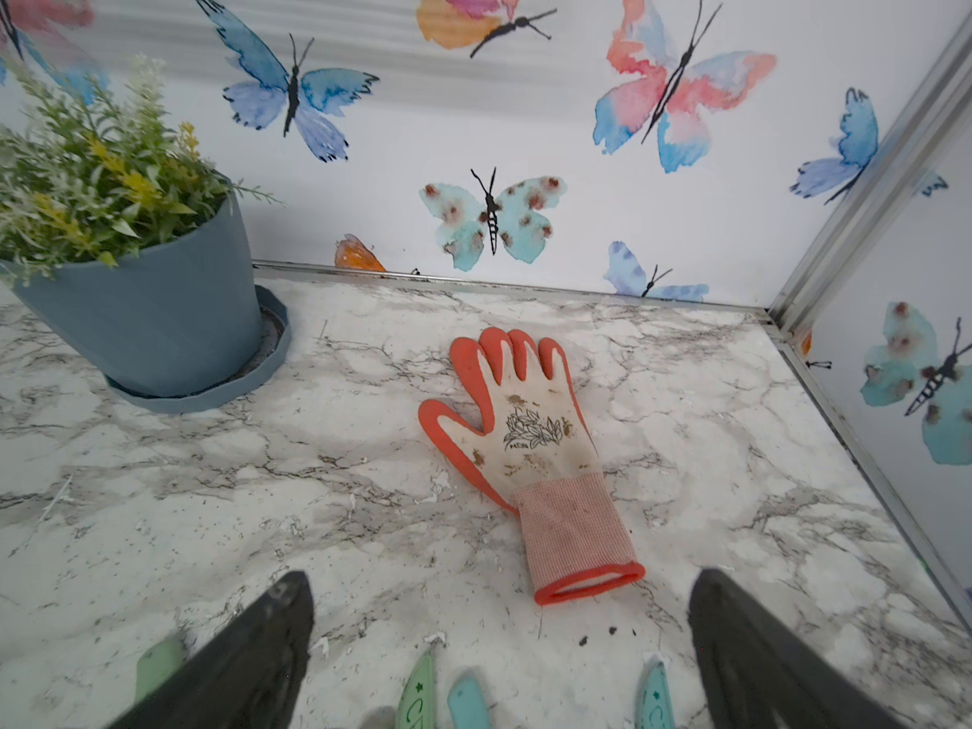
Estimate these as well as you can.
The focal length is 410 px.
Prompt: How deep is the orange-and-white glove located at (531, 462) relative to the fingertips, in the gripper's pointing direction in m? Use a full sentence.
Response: Along the gripper's pointing direction, the orange-and-white glove located at (531, 462) lies ahead of the fingertips by 0.168 meters.

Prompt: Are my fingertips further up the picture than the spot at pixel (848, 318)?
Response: No.

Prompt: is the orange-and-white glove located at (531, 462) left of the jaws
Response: no

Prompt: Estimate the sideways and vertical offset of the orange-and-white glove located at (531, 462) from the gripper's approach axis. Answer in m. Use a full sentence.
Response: In the end effector's frame, pointing the fingers straight at the orange-and-white glove located at (531, 462) calls for a shift of 0.027 meters to the right and 0.101 meters down.

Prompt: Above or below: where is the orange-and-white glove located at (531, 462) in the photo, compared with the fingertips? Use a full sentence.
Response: In the photo, the orange-and-white glove located at (531, 462) is above the fingertips.

